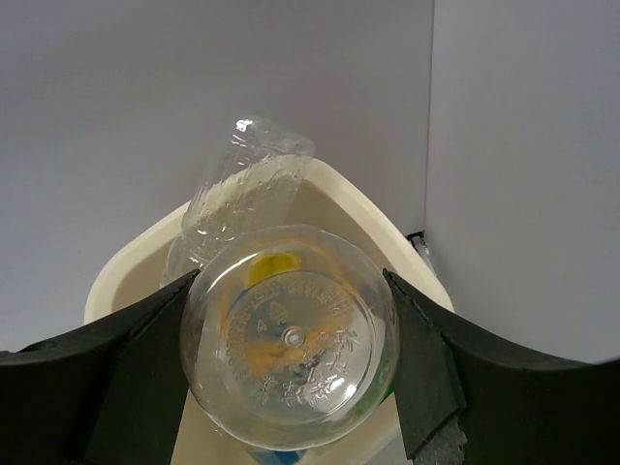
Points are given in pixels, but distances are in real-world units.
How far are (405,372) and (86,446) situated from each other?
0.271 ft

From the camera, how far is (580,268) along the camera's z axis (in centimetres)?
22.3

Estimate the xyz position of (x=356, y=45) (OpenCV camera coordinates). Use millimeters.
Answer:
(35, -147, 286)

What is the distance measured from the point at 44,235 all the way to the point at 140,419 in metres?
0.369

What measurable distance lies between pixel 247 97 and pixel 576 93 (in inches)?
8.64

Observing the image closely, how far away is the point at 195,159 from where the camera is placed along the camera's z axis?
1.121 ft

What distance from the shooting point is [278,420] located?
117 millimetres

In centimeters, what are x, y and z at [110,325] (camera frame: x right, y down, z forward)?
(-4.8, 2.1, 9.2)

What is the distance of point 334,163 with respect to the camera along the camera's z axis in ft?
1.255

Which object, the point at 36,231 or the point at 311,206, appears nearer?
the point at 311,206

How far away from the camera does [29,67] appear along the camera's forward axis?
249mm

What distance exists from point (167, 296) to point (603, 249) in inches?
8.65

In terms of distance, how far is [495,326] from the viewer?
37.5cm

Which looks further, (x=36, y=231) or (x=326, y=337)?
(x=36, y=231)

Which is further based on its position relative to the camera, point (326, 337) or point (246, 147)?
point (246, 147)

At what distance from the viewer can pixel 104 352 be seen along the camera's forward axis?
7.6 cm

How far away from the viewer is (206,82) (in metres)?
0.284
